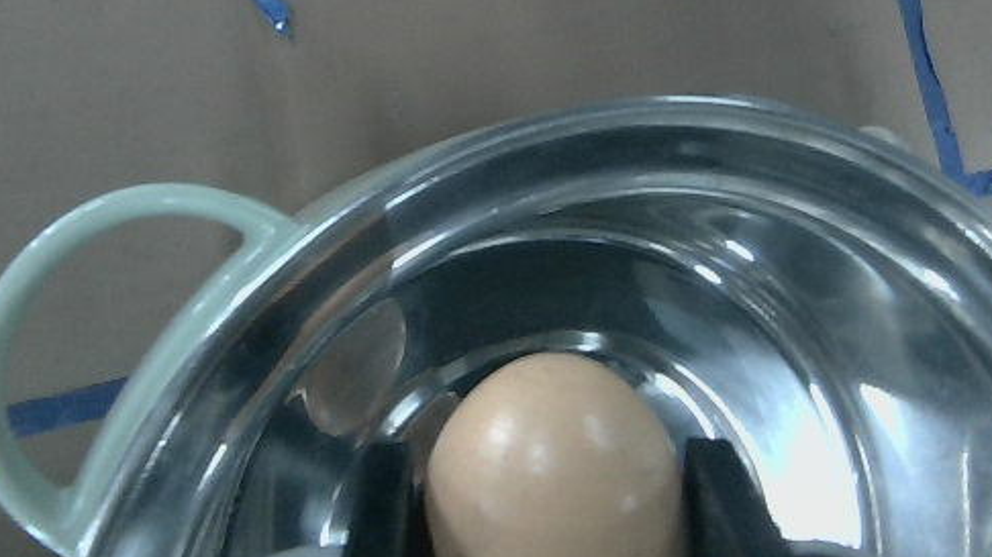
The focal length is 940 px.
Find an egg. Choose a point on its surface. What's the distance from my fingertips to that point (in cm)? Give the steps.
Where the fingertips would meet: at (546, 499), depth ≈ 16.0 cm
Egg: at (556, 515), depth ≈ 13.6 cm
Ahead = object depth − fingertip depth = 13.6 − 16.0 = -2.4 cm
Right of the fingertips ≈ 0.0 cm
Down from the fingertips ≈ -0.7 cm
Straight-line distance = √(ahead² + right² + down²) = √((-2.4)² + 0.0² + (-0.7)²) = 2.5 cm
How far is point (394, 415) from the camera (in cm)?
20.8
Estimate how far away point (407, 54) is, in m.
0.314
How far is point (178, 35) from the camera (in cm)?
29.8
